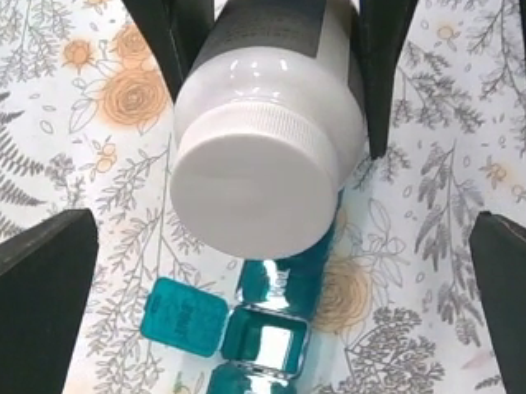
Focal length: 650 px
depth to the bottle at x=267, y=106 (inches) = 6
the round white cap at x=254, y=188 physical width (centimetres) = 4
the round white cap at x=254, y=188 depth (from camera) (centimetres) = 15
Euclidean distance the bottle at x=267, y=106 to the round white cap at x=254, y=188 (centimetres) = 2
